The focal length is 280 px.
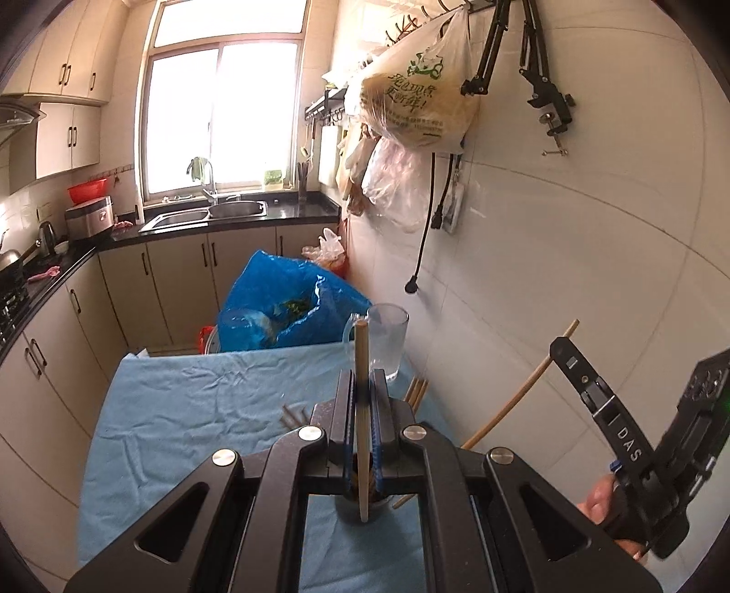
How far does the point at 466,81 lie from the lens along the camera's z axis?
36.6cm

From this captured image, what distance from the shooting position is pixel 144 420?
0.39 meters

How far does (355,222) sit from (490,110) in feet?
2.85

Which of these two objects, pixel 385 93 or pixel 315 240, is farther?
pixel 315 240

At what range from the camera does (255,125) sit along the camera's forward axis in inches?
60.20

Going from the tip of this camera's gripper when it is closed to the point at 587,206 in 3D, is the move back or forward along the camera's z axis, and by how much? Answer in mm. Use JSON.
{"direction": "forward", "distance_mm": 154}

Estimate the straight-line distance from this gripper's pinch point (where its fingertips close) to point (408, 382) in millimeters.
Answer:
478

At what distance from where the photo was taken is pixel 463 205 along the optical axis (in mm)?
553

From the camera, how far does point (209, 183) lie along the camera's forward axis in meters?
1.47

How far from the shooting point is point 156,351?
142.3 centimetres

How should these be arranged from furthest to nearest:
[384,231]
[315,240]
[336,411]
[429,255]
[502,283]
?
[315,240], [384,231], [429,255], [502,283], [336,411]

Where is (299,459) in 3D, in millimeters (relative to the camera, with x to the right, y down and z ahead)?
(-18, 43, 68)

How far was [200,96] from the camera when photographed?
126.7 cm

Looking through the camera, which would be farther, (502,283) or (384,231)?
(384,231)

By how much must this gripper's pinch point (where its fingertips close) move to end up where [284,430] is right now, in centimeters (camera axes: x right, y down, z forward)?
(-13.8, 18.5, 31.5)

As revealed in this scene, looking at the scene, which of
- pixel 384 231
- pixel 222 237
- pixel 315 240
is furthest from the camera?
pixel 315 240

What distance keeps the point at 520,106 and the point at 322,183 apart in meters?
1.54

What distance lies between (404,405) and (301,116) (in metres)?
1.97

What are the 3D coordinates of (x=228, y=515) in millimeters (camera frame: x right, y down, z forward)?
(-34, 53, 50)

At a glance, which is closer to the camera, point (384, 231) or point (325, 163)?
point (384, 231)

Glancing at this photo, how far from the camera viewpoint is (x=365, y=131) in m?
0.73

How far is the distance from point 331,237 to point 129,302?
1258 millimetres

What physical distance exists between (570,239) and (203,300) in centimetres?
162.9

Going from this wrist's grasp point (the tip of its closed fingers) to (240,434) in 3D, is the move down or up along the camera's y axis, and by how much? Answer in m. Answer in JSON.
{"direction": "down", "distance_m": 0.191}

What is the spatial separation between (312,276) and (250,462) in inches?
31.94

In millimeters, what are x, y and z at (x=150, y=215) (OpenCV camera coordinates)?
(-1451, -616, 1447)

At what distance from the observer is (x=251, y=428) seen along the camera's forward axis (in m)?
0.44
